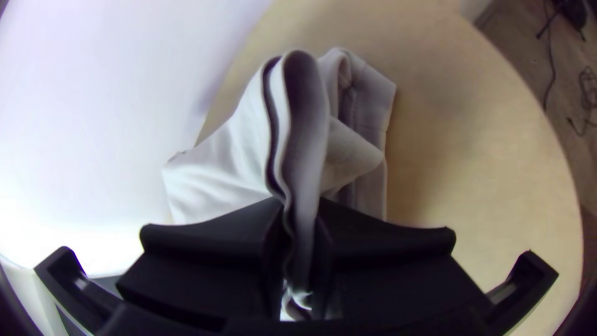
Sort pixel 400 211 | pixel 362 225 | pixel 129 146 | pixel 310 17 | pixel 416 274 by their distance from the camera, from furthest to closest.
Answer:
1. pixel 129 146
2. pixel 310 17
3. pixel 400 211
4. pixel 362 225
5. pixel 416 274

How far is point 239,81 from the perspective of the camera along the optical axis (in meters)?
0.200

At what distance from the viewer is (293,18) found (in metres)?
0.148

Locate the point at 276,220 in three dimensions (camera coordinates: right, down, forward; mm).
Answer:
(-7, 25, 65)

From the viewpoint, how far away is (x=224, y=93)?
0.220 meters

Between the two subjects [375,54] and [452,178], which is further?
[375,54]

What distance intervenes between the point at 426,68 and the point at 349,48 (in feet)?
0.159

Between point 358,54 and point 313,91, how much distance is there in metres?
0.051

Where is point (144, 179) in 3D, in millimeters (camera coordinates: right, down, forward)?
(-294, 72, 331)

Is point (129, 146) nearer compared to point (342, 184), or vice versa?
point (342, 184)

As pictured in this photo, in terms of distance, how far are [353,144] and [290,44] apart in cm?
10.0

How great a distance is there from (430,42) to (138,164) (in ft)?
1.332

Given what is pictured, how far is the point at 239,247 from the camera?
3.6 centimetres

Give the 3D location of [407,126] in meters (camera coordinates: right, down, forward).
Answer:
(0.056, -0.008, 0.099)

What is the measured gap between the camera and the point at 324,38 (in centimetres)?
13.0

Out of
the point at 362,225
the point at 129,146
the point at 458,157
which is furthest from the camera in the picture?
the point at 129,146

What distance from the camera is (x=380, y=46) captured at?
105 millimetres

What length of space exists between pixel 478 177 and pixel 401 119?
5.1 centimetres

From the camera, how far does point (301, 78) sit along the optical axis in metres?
0.086

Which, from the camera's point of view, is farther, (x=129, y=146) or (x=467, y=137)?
(x=129, y=146)

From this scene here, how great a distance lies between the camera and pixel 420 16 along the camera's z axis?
0.284 feet

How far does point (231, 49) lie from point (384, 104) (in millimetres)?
182

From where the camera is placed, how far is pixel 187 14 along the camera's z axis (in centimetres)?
15.8
